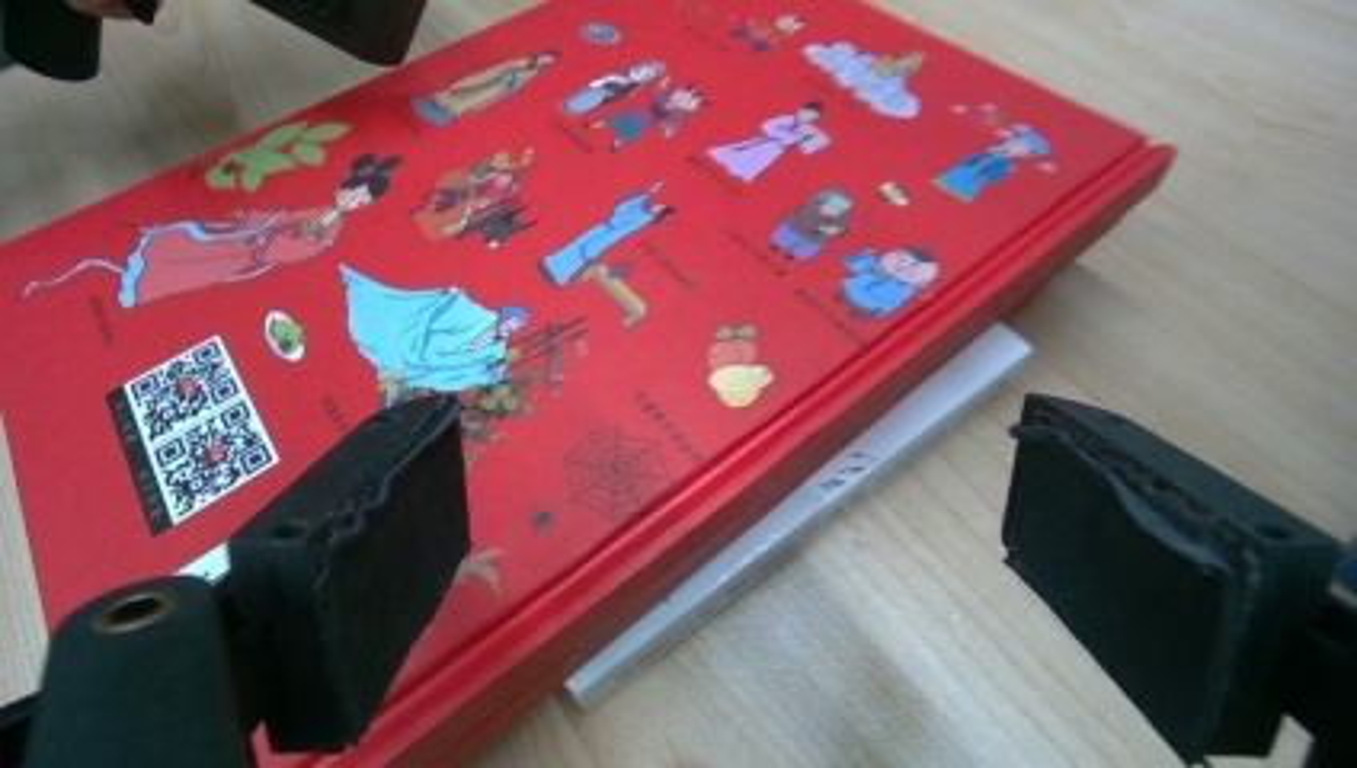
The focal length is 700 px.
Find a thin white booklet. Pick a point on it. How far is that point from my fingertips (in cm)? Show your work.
Where the fingertips would meet: at (731, 424), depth ≈ 11.2 cm
Thin white booklet: at (833, 481), depth ≈ 14.7 cm
Forward = object depth - fingertip depth = 14.7 - 11.2 = 3.5 cm
Right of the fingertips ≈ 2.5 cm
Down from the fingertips ≈ 1.4 cm
Total distance = sqrt(forward^2 + right^2 + down^2) = sqrt(3.5^2 + 2.5^2 + 1.4^2) = 4.5 cm
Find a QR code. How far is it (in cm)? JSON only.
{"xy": [187, 424], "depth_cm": 13.9}
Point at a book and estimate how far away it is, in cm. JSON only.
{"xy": [529, 273], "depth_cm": 15.7}
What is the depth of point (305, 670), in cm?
6.2
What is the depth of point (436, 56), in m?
0.21
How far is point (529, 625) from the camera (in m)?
0.12
